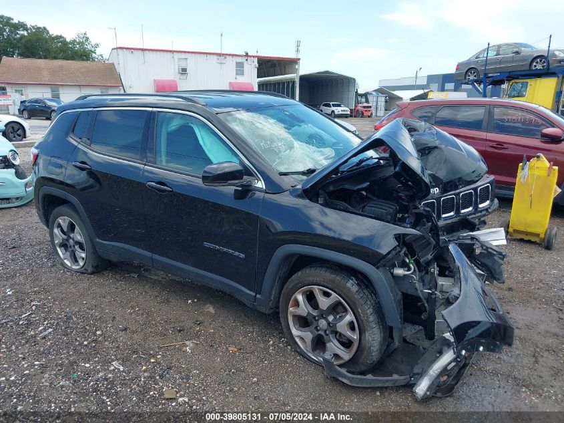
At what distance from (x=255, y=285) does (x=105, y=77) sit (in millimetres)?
45056

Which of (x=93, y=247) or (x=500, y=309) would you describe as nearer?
(x=500, y=309)

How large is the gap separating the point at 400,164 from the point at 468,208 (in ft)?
4.29

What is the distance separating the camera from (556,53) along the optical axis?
1376 cm

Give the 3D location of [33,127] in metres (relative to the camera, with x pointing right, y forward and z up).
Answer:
(-13.68, 22.98, 4.63)

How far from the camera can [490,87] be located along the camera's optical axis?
58.0 ft

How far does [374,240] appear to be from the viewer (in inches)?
99.4

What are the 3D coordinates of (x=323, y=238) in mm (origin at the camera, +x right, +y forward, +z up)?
(264, 2666, -175)

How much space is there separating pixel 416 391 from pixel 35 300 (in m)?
3.45

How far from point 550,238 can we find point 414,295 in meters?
3.39

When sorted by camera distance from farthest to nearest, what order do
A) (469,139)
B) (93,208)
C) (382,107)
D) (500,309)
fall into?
(382,107), (469,139), (93,208), (500,309)

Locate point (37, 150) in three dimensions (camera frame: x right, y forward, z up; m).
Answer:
(-2.59, 4.42, 0.65)

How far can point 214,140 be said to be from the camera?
127 inches

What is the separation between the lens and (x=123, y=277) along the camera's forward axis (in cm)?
441

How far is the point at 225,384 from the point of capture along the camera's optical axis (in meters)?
2.79

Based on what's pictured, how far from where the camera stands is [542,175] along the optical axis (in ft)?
16.6

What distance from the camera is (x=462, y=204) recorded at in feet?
11.9

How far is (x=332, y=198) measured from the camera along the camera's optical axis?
9.53 feet

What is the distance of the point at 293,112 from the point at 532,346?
2.73 meters

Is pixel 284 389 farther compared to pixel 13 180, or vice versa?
pixel 13 180

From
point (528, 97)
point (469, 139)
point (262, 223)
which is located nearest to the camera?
point (262, 223)

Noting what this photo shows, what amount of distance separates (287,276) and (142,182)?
1490mm

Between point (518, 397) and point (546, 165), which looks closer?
point (518, 397)
